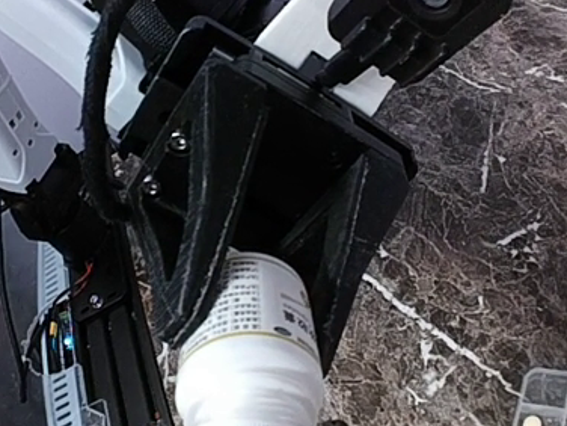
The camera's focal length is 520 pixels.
So how much further back is the surface at (x=495, y=8) than the surface at (x=305, y=399), then, in inches?
Answer:
Approx. 1.0 inches.
Of the two, the surface at (x=555, y=262) and the surface at (x=493, y=94), which one is farther back?
Answer:
The surface at (x=493, y=94).
Compute the depth of the surface at (x=514, y=248) in camera coordinates. Use inches.
Answer:
Approx. 15.0 inches.
Please estimate how far the surface at (x=305, y=399) lies from the surface at (x=540, y=373). Use inches.
Answer:
Approx. 11.2 inches.
What's the camera's distance to the surface at (x=321, y=101), in inches?
Answer:
Approx. 6.8 inches.
If I'm looking through this camera, how far away is the surface at (x=540, y=373), in inches?
Answer:
Approx. 12.3 inches.
